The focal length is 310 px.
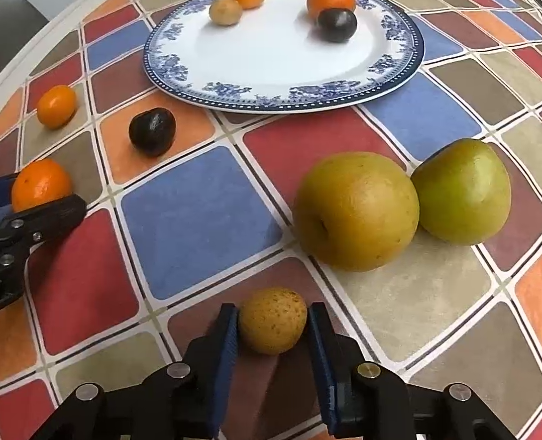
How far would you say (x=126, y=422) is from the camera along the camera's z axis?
0.06 metres

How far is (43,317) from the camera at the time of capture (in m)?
0.13

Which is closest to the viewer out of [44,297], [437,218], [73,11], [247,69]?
[437,218]

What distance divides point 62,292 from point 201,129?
4.88 inches

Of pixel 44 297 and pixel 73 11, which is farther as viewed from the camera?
pixel 73 11

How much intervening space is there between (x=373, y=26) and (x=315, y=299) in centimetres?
22.1

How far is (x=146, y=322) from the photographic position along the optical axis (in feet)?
0.43

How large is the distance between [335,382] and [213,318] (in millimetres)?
69

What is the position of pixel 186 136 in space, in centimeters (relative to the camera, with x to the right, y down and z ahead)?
(-5.0, -5.0, 17.5)

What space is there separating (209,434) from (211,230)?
98 millimetres

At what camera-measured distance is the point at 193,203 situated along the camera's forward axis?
6.09 inches

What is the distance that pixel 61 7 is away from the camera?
2.226ft

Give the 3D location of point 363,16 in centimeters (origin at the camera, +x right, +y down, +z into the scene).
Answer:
(8.0, -17.7, 21.8)

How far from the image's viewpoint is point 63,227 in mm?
139

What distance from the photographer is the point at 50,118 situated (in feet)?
0.59

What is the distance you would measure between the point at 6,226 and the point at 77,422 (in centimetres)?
10.0

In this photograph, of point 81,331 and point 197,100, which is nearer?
point 81,331

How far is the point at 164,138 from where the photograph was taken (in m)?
0.16

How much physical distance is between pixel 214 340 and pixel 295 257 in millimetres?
57

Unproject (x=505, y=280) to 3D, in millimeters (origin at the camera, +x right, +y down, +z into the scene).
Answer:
(121, 30, 125)

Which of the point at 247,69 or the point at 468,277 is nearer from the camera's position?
the point at 468,277

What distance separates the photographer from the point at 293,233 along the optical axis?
144 mm

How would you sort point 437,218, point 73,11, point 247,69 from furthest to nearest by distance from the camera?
point 73,11 → point 247,69 → point 437,218
